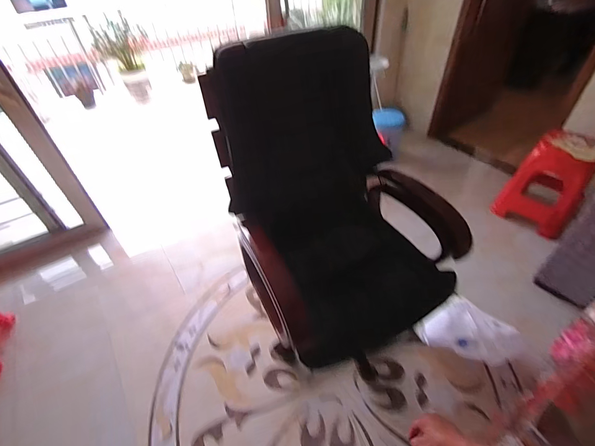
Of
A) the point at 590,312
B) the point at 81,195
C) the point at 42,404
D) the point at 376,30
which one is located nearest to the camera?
the point at 590,312

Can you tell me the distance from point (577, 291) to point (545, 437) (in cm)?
122.0

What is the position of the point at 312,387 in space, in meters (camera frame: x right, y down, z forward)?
(0.062, 0.685, 1.289)

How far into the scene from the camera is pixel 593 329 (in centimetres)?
117.7

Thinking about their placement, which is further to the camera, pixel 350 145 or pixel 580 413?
pixel 350 145

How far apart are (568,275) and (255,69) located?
5.617 ft

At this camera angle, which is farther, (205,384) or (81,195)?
(81,195)

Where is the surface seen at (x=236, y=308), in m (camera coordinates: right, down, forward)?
(-0.313, 0.443, 1.605)

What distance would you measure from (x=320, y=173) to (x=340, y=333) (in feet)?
2.319

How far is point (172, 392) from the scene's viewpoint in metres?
1.293

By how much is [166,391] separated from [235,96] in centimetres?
120.5

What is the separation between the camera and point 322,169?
131.9 cm

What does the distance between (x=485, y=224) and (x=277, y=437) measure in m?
1.573

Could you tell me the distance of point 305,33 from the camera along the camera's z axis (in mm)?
1022

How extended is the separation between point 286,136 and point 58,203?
149.8 cm

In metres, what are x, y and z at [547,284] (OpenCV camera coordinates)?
(1.297, 0.321, 1.610)

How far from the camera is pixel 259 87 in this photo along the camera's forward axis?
1.061m

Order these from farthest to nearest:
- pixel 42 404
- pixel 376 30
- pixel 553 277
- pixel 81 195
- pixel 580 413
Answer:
pixel 376 30, pixel 81 195, pixel 553 277, pixel 42 404, pixel 580 413

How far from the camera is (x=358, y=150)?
1302 mm

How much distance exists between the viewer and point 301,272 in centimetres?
137.2

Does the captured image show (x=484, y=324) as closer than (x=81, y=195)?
Yes

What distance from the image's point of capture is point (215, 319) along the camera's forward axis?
154.9 cm

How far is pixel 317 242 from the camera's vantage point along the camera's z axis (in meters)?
1.393
